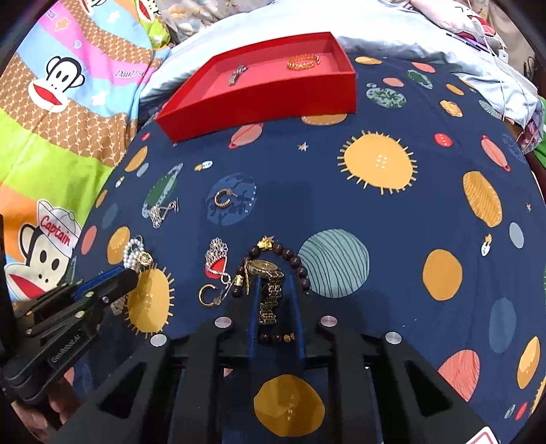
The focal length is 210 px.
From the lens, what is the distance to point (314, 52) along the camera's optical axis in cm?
28.9

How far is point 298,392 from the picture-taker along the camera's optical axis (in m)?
0.102

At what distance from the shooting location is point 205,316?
0.141m

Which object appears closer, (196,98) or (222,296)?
(222,296)

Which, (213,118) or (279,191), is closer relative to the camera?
(279,191)

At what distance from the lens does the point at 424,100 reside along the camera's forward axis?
17.9 cm

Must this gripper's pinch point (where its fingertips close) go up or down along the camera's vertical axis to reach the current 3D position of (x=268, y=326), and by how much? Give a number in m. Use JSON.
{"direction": "down", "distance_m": 0.026}

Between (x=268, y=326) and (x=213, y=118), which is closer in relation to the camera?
(x=268, y=326)

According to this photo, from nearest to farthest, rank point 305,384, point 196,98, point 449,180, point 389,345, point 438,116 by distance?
point 389,345
point 305,384
point 449,180
point 438,116
point 196,98

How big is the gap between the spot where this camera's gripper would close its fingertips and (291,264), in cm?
2.0

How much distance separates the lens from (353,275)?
12.7 centimetres

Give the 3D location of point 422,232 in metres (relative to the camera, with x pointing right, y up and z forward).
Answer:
(0.105, -0.002, 0.123)

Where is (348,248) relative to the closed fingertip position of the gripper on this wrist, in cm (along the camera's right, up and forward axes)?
(4.9, 2.4, 0.6)

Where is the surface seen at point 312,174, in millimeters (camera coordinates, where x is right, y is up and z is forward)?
(31, 46, 168)

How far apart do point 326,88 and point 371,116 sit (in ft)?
0.186

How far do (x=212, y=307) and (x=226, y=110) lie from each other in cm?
19.8

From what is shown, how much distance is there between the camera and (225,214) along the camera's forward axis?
0.573 ft

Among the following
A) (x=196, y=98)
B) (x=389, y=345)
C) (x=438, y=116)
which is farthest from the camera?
(x=196, y=98)

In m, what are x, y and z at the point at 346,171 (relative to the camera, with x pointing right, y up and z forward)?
(0.059, 0.047, 0.160)

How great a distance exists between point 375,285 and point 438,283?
0.047 meters

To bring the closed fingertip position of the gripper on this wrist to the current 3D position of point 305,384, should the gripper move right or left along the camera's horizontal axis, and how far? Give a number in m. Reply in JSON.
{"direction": "right", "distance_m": 0.018}

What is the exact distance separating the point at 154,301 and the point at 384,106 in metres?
0.306

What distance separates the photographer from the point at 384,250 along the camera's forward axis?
0.417ft

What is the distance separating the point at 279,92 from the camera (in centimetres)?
17.8

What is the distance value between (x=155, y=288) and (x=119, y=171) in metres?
0.254

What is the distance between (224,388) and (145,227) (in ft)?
0.576

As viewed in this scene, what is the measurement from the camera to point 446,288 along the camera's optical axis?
102 millimetres
